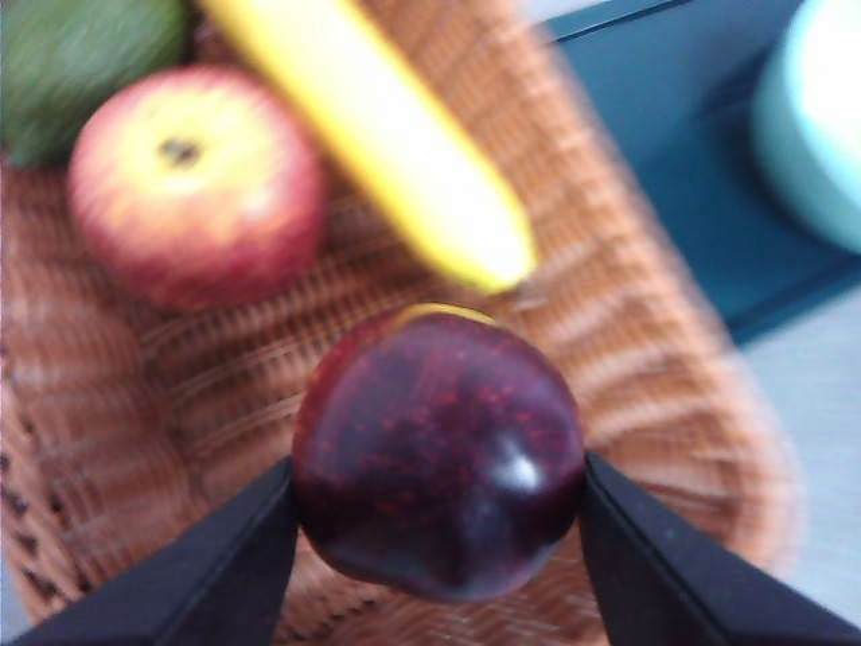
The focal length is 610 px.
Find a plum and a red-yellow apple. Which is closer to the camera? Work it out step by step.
Plum: pixel (437, 451), depth ≈ 9.7 cm
Red-yellow apple: pixel (195, 182), depth ≈ 16.1 cm
Compare the depths: 9.7 < 16.1
Answer: plum
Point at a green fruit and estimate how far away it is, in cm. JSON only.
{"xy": [81, 55], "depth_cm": 18.4}
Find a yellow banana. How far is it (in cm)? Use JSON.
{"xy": [384, 150], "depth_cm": 19.9}
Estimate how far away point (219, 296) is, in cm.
17.8
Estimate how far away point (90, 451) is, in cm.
17.5
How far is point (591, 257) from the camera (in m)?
0.20
